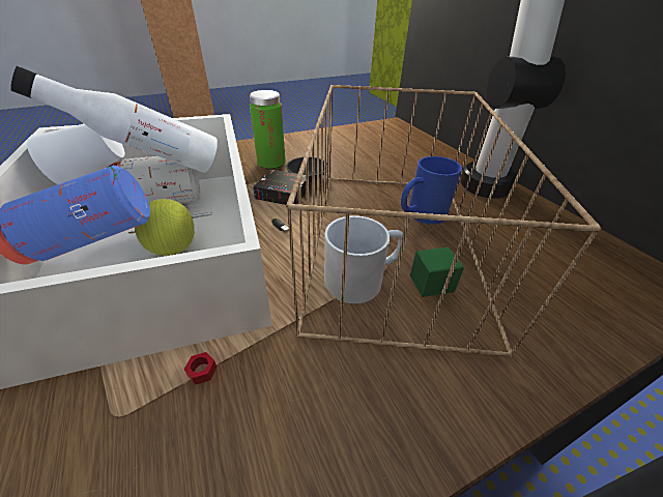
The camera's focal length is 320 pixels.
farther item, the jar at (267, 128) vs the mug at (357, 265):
the jar
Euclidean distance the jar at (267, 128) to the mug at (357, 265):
39.8 centimeters
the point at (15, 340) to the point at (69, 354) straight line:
4.5 centimeters
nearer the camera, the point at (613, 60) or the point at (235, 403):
the point at (235, 403)
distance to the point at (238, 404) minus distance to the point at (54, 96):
-7.5 centimeters
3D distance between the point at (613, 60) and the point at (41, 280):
76.0 centimeters
